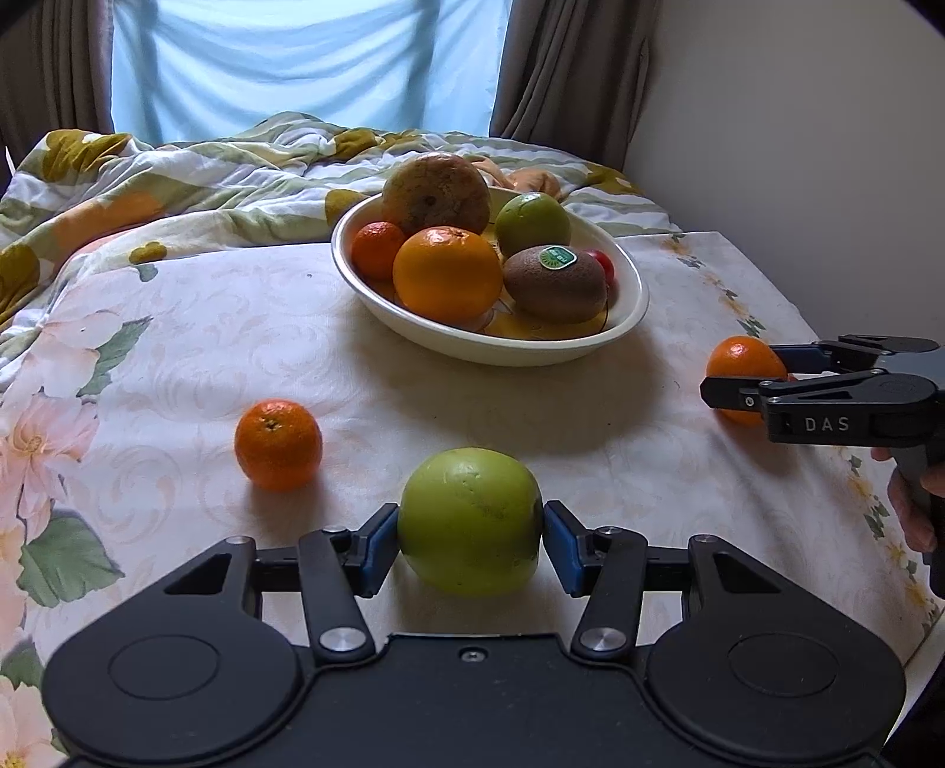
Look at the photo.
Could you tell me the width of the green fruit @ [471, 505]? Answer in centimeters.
It's about 4.3 cm across.
